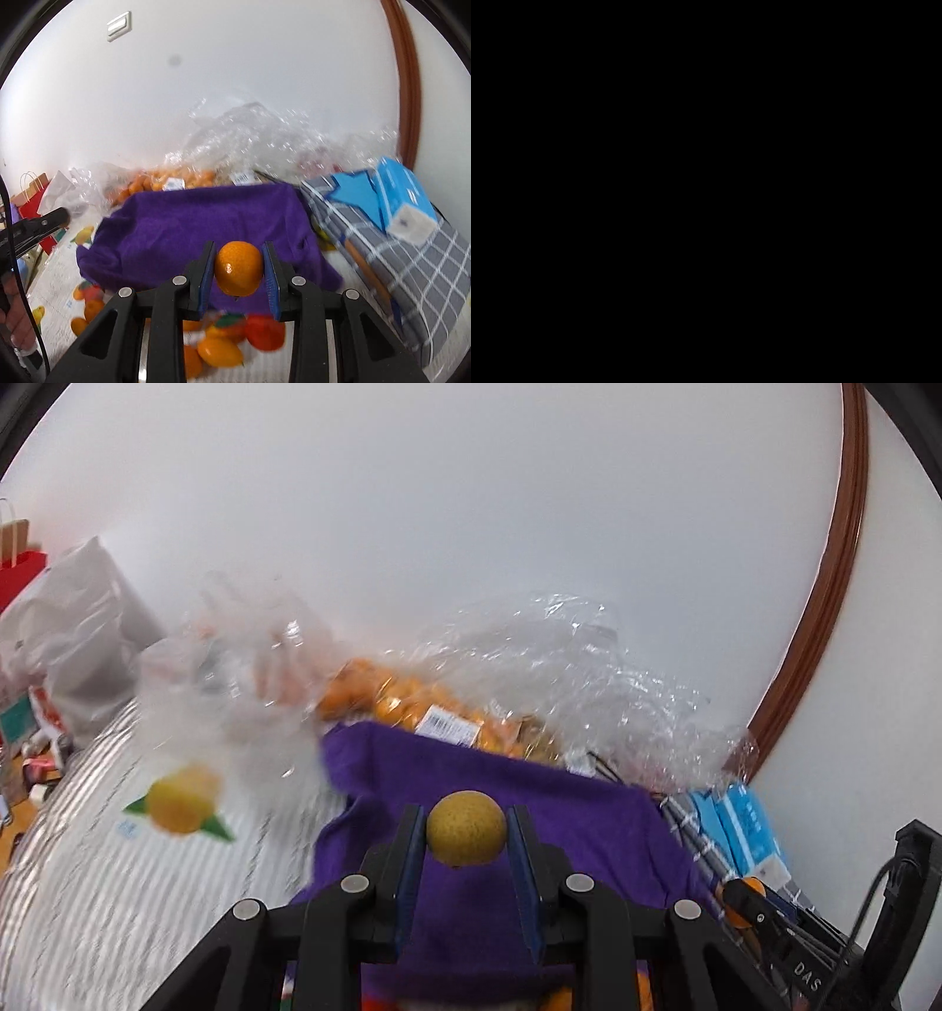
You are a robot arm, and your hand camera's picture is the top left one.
<question>How far is the glossy orange mandarin at (239, 271) from me, looking through this camera?
Options: 10 cm | 14 cm | 19 cm | 28 cm</question>
<answer>10 cm</answer>
<question>Range to the purple towel at (206, 230)?
Options: 29 cm | 18 cm</question>
<answer>29 cm</answer>
<question>I'd like the distance from the camera to the point at (187, 286).
Options: 3 cm | 7 cm</question>
<answer>7 cm</answer>
<question>From this vantage point, how far off is the point at (379, 130)?
Options: 70 cm | 134 cm | 37 cm</question>
<answer>37 cm</answer>
<question>Straight-line distance, the purple towel at (206, 230) to the point at (187, 286)?
Options: 22 cm | 31 cm</question>
<answer>22 cm</answer>
